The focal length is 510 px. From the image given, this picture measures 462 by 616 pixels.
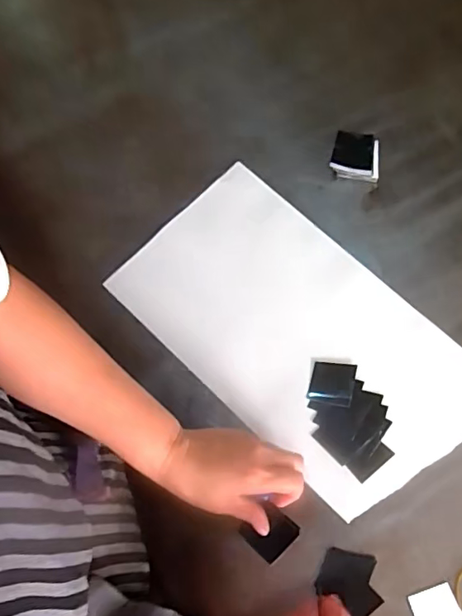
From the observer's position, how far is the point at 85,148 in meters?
0.670

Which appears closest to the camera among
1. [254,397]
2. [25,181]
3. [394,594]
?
[394,594]

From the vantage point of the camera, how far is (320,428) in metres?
0.488

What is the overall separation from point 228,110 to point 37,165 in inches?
8.86

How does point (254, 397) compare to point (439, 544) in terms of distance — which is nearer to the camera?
point (439, 544)

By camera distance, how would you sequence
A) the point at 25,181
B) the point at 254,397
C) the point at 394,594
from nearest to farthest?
the point at 394,594
the point at 254,397
the point at 25,181

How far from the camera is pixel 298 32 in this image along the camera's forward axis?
68.7cm

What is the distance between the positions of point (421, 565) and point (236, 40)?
650mm

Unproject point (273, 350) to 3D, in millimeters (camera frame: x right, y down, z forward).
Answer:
(49, 49, 535)

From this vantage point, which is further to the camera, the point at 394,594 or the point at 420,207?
the point at 420,207

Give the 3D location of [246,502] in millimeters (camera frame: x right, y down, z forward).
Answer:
(16, 175, 434)

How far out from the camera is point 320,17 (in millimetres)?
704

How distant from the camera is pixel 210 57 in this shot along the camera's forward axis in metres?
0.695

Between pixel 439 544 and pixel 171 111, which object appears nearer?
pixel 439 544

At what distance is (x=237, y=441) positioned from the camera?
0.444 m

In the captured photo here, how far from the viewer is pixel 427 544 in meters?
0.425

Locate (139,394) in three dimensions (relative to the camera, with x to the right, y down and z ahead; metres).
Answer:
(-0.069, 0.076, 0.429)

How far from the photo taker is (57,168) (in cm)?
65.9

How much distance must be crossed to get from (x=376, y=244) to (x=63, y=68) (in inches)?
17.78

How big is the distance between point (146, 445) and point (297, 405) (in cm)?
15.6

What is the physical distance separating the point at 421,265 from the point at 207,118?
308 millimetres

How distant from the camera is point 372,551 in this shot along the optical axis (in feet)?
1.420

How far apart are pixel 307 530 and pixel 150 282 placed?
1.025 feet
